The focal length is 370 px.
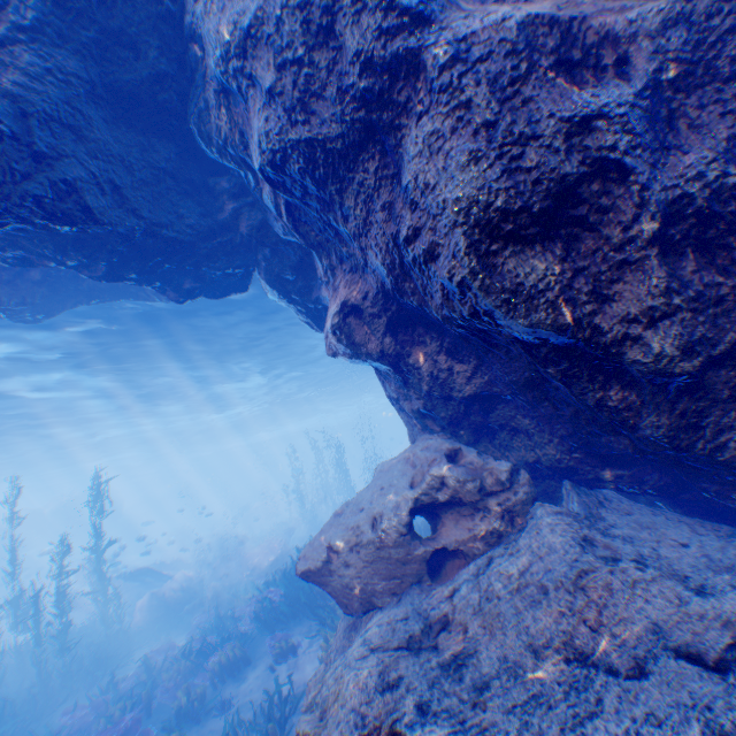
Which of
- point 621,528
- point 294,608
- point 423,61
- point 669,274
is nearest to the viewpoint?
point 669,274

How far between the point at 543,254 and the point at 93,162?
583 cm

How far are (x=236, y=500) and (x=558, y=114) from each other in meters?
58.7

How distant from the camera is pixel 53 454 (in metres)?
33.9

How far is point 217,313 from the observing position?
51.3ft

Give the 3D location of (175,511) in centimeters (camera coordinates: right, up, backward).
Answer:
(-3389, -2519, -6475)

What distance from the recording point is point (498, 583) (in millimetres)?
4414

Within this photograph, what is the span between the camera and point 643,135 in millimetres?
3068

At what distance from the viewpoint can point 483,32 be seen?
324 cm

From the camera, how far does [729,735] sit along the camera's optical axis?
2443 mm

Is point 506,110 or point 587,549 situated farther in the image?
point 587,549

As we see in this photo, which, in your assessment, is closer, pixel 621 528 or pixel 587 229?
pixel 587 229

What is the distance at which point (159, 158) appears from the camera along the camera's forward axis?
5.79m

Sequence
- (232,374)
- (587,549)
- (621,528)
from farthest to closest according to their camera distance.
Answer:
(232,374) → (621,528) → (587,549)

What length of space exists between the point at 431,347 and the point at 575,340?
2.44m

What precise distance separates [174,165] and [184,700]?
13.3 meters

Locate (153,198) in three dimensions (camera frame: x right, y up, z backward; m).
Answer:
(-3.44, 2.72, -5.89)

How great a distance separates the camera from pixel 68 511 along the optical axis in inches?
1609

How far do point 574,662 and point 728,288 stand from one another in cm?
348

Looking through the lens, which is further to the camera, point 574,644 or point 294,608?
point 294,608

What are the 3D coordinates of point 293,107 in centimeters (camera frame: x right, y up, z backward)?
(-85, 298, -421)

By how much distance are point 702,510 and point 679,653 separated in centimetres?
291

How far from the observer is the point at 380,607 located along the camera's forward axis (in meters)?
5.62
